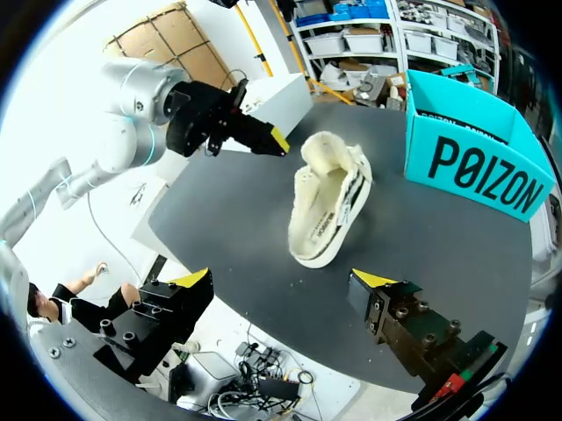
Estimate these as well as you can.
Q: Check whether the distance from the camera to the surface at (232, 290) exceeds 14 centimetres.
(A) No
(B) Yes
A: B
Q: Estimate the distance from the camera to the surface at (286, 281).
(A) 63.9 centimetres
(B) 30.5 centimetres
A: B
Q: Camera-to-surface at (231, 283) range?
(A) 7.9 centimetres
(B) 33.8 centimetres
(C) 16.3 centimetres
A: B
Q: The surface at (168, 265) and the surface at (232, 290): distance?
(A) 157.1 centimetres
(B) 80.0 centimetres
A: A
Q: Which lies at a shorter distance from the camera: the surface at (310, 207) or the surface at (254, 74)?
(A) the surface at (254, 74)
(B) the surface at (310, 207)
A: B
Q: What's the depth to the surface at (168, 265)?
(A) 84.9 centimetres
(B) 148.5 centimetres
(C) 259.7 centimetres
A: B
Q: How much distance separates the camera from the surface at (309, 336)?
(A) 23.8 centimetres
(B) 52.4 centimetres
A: A
